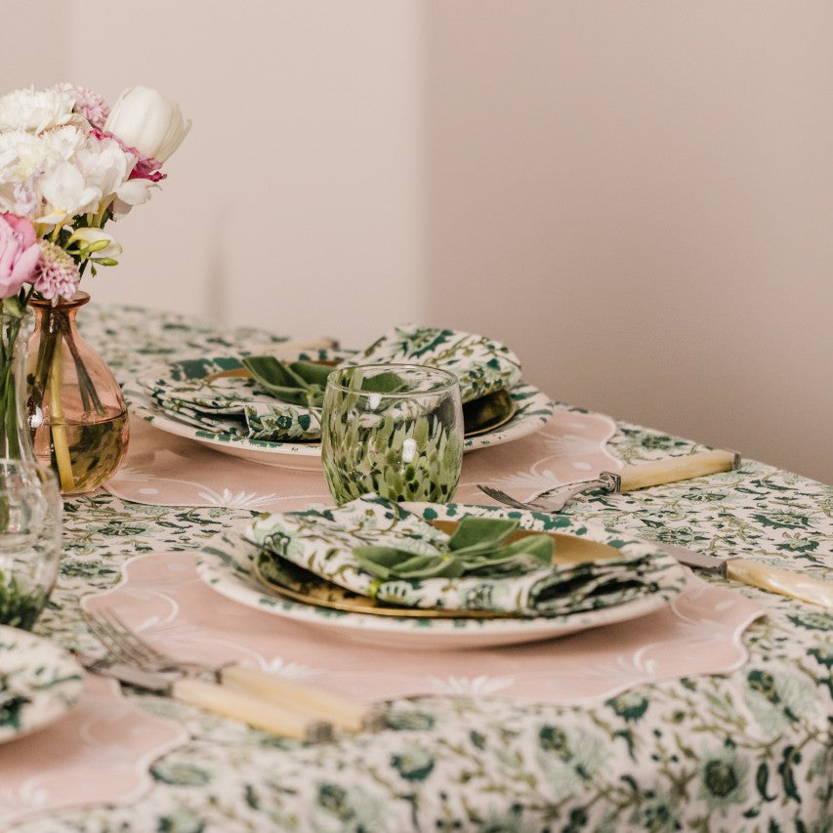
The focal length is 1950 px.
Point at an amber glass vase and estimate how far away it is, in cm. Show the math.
Pixel: (73, 401)
Edge pixels: (48, 302), (91, 489)
Span in the image = √((91 - 48)² + (489 - 302)²) = 192 px
Real span ≈ 13.1 cm
Depth = focal length · real span / span in the image = 1950 · 13.1 / 192 = 133.0 cm
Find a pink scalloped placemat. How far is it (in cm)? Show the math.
Pixel: (414, 674)
Edge pixels: (87, 605), (746, 659)
Span in the image = √((746 - 87)² + (659 - 605)²) = 661 px
Real span ≈ 36.3 cm
Depth = focal length · real span / span in the image = 1950 · 36.3 / 661 = 107.1 cm
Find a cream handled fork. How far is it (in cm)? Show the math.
Pixel: (235, 686)
Edge pixels: (92, 630), (379, 727)
Span in the image = √((379 - 92)² + (727 - 630)²) = 303 px
Real span ≈ 15.4 cm
Depth = focal length · real span / span in the image = 1950 · 15.4 / 303 = 99.1 cm
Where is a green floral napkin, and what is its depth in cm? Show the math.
Pixel: (429, 554)
Edge pixels: (244, 533), (678, 589)
Span in the image = √((678 - 244)² + (589 - 533)²) = 438 px
Real span ≈ 24.5 cm
Depth = focal length · real span / span in the image = 1950 · 24.5 / 438 = 109.1 cm
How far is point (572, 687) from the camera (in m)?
1.022
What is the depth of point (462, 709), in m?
0.996
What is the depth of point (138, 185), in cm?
126.7
